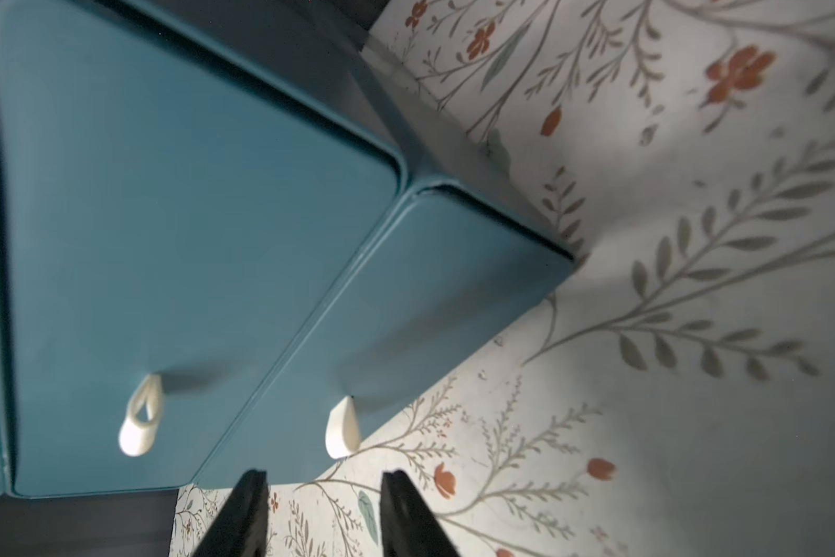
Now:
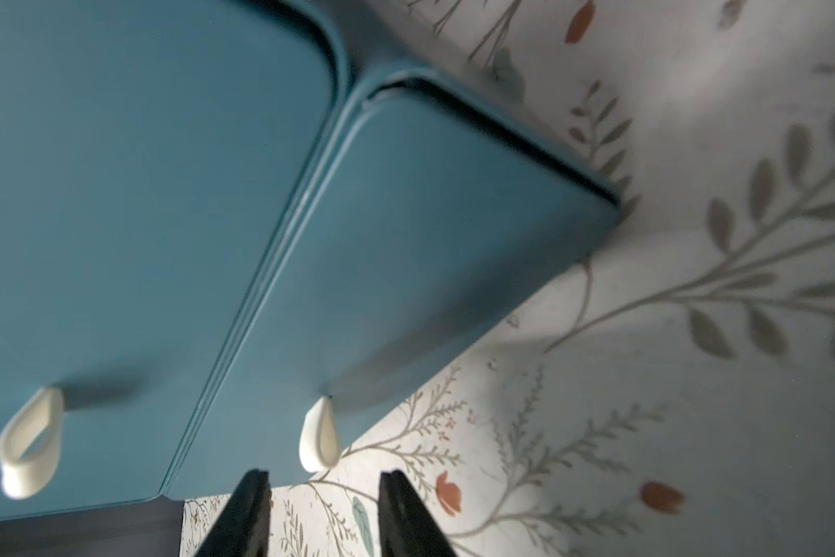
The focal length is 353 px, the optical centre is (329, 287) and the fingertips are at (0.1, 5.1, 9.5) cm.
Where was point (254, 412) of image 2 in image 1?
[293, 407]
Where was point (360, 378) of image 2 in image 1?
[378, 382]
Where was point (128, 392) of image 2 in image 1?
[207, 382]
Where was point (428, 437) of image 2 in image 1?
[428, 435]
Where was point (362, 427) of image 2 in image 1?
[371, 427]
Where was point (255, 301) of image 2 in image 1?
[313, 321]
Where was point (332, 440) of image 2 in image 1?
[355, 430]
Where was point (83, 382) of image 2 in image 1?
[182, 373]
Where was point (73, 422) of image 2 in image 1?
[167, 402]
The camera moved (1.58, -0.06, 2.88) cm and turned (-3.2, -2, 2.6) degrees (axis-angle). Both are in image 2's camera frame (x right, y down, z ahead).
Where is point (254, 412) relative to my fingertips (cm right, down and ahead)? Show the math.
Same point in image 1: (293, 407)
Lens distortion: small
Without the rotation = (293, 407) rotated by (3.2, 2, -2.6) degrees = (311, 386)
Disparity in x = 311 - 254 = 57 px
Pixels from centre = 311 - 329 = -18 px
Depth = (focal length * move right - pixels from centre * move ahead) / disparity = (353 * 1.58 - (-18) * 2.88) / 57 = (557.74 - (-51.84)) / 57 = 609.58 / 57 = 10.7 cm
Right of the camera: about -2.3 cm
Down from the camera: about 3.5 cm
From the fingertips = (right, down, depth) - fingertips = (-2.3, 3.5, 10.7) - (0.1, 5.1, 9.5) = (-2.4, -1.6, 1.2) cm
If I closed now, would that point be between the fingertips? no
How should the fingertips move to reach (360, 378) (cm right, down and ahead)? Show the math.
Same point in image 1: (378, 382)
Lens distortion: small
Without the rotation = (378, 382) rotated by (3.2, 2, -2.6) degrees = (394, 359)
Disparity in x = 394 - 360 = 34 px
Pixels from centre = 394 - 329 = 65 px
Depth = (focal length * move right - pixels from centre * move ahead) / disparity = (353 * 1.58 - 65 * 2.88) / 34 = (557.74 - 187.2) / 34 = 370.54 / 34 = 10.9 cm
Right of the camera: about 0.9 cm
Down from the camera: about 2.6 cm
From the fingertips = (right, down, depth) - fingertips = (0.9, 2.6, 10.9) - (0.1, 5.1, 9.5) = (0.8, -2.5, 1.4) cm
If I closed now, would that point be between the fingertips? no
